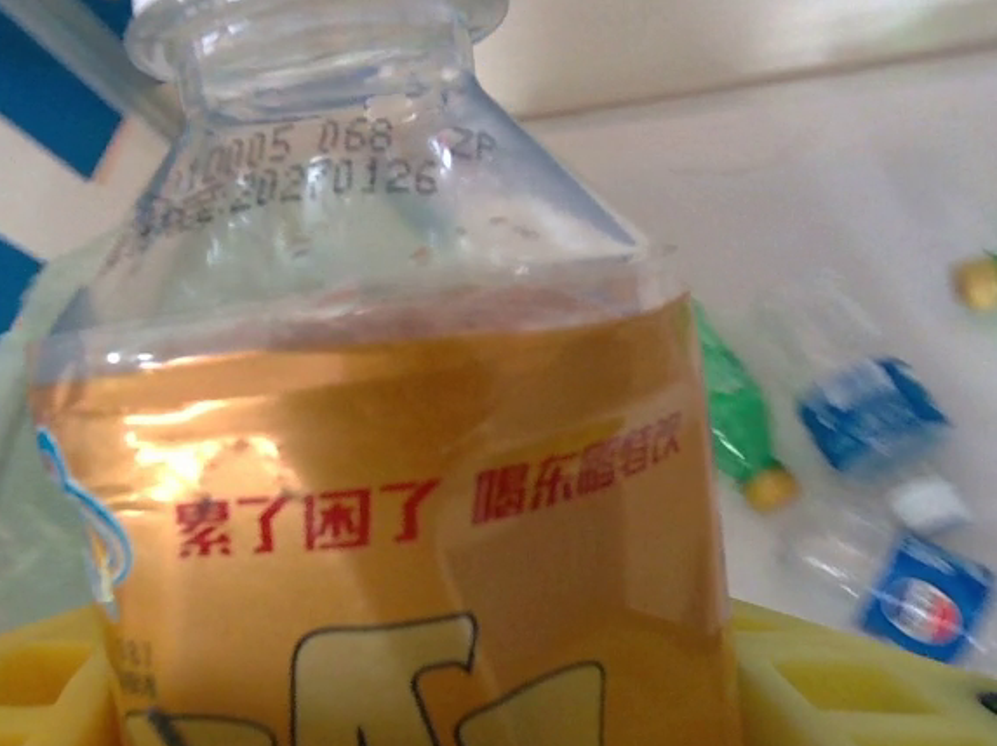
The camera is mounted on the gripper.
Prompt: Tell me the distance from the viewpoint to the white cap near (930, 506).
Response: approximately 34.9 centimetres

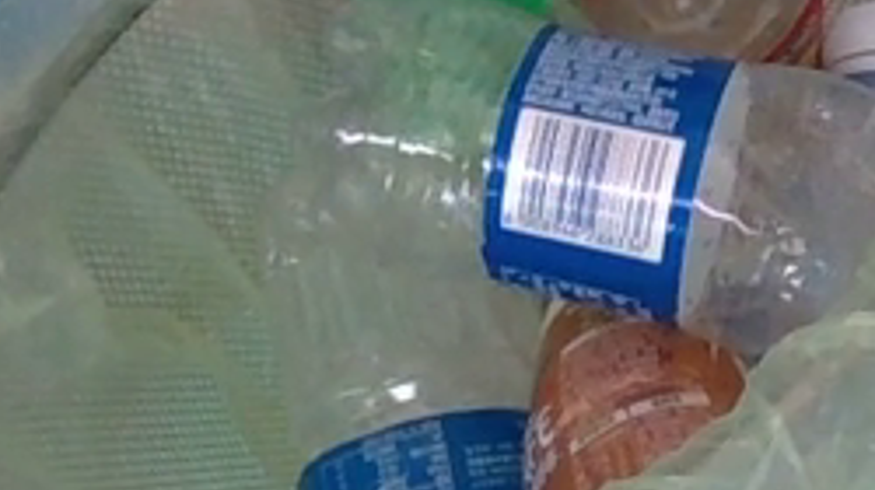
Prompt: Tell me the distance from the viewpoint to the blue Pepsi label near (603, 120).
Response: approximately 26.3 centimetres

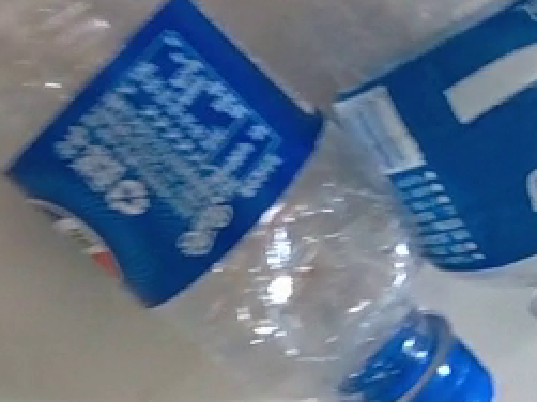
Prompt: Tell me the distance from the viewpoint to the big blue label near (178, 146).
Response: approximately 15.6 centimetres

